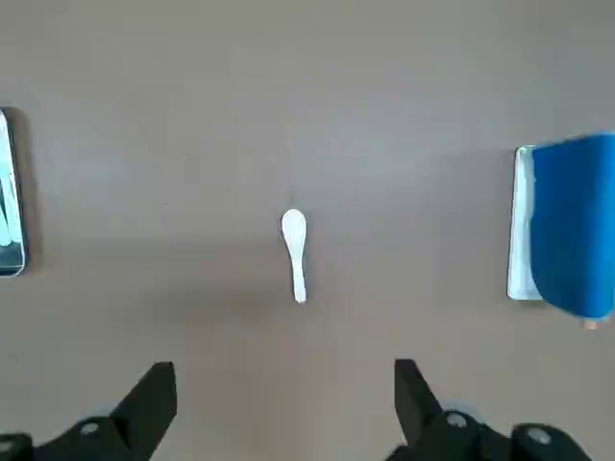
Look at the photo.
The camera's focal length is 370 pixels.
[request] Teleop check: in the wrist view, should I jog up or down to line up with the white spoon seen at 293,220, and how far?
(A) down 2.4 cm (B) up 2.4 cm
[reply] B
